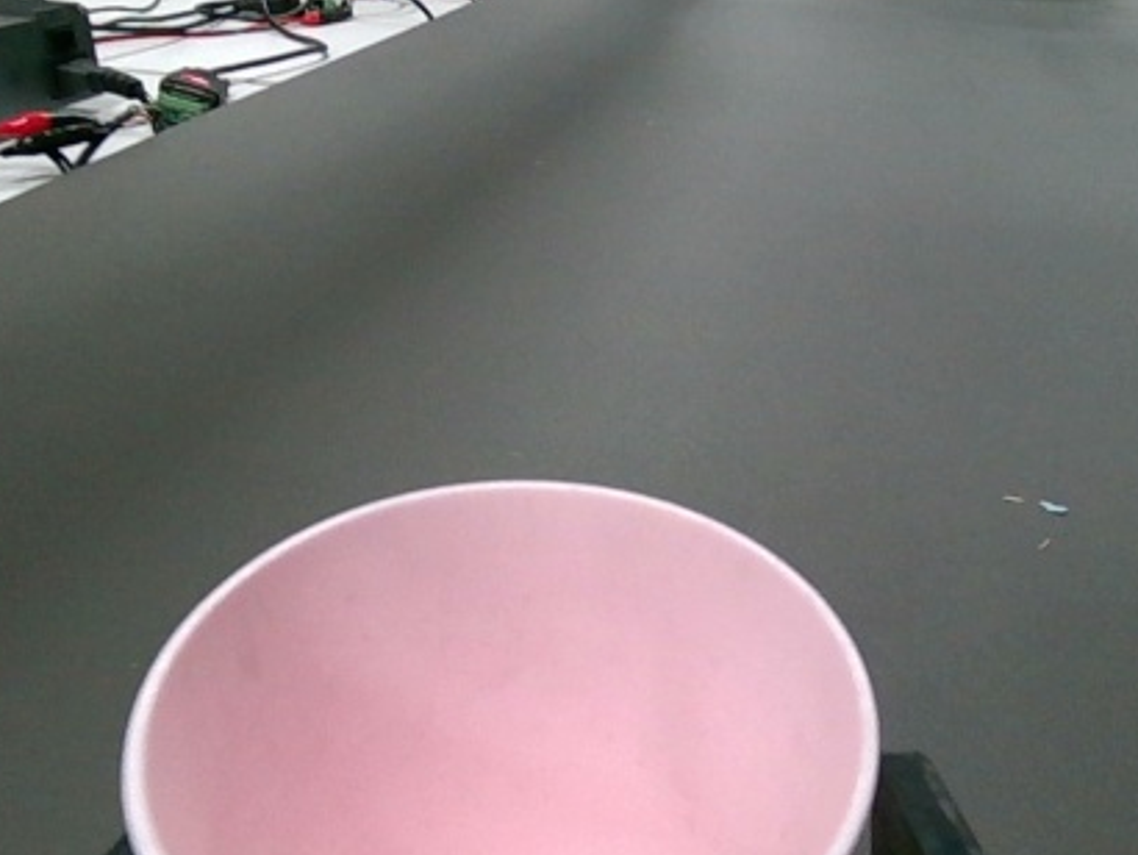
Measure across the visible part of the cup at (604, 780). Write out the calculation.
True size: about 7.4 cm
Opposite edges: (123, 780), (872, 780)
Size in the image = 872 - 123 = 749 px
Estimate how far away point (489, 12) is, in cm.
95.6
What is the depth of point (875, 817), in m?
0.148
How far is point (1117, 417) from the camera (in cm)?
33.9
